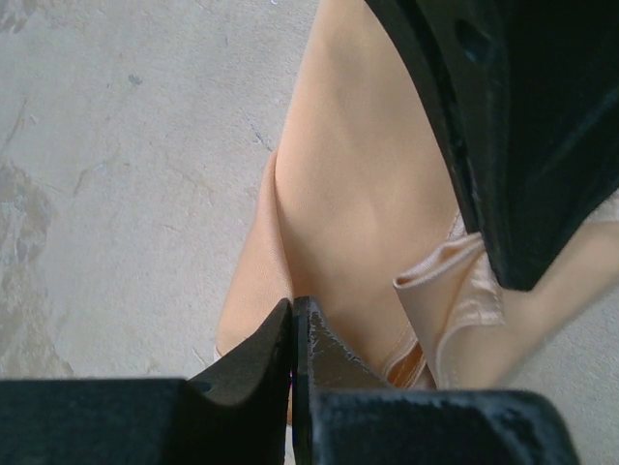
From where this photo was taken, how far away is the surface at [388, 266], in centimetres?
Roughly 15.5 centimetres
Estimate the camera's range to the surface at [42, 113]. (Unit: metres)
Roughly 0.267 metres
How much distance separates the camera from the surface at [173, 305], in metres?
Roughly 0.211 metres
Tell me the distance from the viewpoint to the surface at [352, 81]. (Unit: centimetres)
Roughly 15.7 centimetres
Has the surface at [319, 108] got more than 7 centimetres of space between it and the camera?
Yes
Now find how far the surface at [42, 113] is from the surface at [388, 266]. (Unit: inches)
Roughly 9.7 inches
